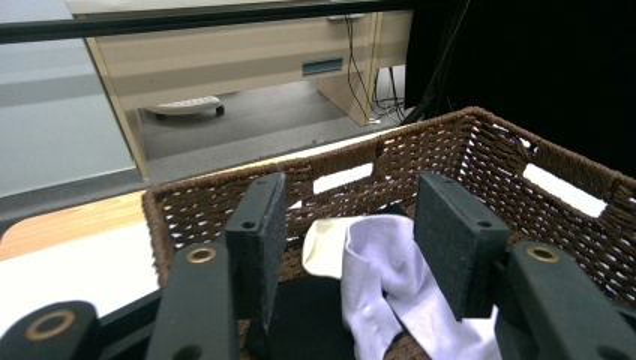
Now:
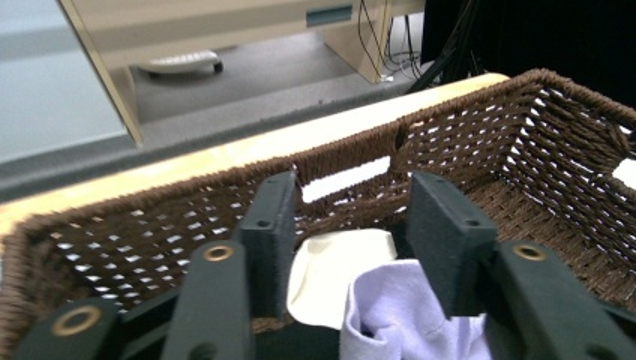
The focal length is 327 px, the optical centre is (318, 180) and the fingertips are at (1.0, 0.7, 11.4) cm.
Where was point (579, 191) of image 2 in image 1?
[506, 189]
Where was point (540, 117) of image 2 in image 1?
[477, 139]
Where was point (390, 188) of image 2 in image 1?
[373, 186]
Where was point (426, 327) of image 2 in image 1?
[395, 259]
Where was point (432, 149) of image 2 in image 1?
[402, 159]
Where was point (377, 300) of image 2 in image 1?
[364, 247]
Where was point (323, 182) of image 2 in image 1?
[327, 178]
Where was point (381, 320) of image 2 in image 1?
[367, 259]
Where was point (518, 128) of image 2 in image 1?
[464, 147]
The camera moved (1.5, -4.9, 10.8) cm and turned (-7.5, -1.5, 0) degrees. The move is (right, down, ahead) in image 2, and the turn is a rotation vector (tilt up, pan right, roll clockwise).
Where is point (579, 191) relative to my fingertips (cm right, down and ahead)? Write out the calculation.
Same point in image 1: (506, 189)
Lens distortion: small
Corrected for the turn = (506, 189) rotated by (7.5, 1.5, 0) degrees = (519, 146)
Shift in x = 519 - 579 = -60 px
Pixels from centre = 519 - 318 = 201 px
Depth = (focal length * move right - pixels from centre * move ahead) / shift = (327 * 1.5 - 201 * 10.8) / (-60) = (490.5 - 2170.8) / (-60) = -1680.3 / (-60) = 28.0 cm
Right of the camera ~ 22.7 cm
Down from the camera ~ 1.0 cm
From the fingertips = (right, down, depth) - fingertips = (22.7, 1.0, 28.0) - (1.0, 0.7, 11.4) = (21.7, 0.3, 16.6) cm
If I closed now, would that point be between the fingertips? no
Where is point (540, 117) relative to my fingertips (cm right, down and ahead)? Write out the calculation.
Same point in image 1: (477, 139)
Lens distortion: small
Corrected for the turn = (477, 139) rotated by (7.5, 1.5, 0) degrees = (492, 94)
Shift in x = 492 - 540 = -48 px
Pixels from centre = 492 - 318 = 174 px
Depth = (focal length * move right - pixels from centre * move ahead) / shift = (327 * 1.5 - 174 * 10.8) / (-48) = (490.5 - 1879.2) / (-48) = -1388.7 / (-48) = 28.9 cm
Right of the camera ~ 19.8 cm
Down from the camera ~ -5.6 cm
From the fingertips = (right, down, depth) - fingertips = (19.8, -5.6, 28.9) - (1.0, 0.7, 11.4) = (18.8, -6.3, 17.5) cm
If I closed now, would that point be between the fingertips? no
